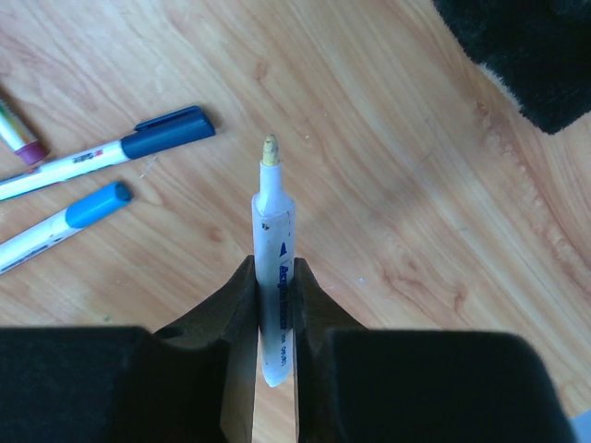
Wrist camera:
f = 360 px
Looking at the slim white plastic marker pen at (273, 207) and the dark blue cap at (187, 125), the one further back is the dark blue cap.
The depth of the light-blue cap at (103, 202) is 16.9 cm.
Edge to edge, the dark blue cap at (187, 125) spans 1.5 cm.
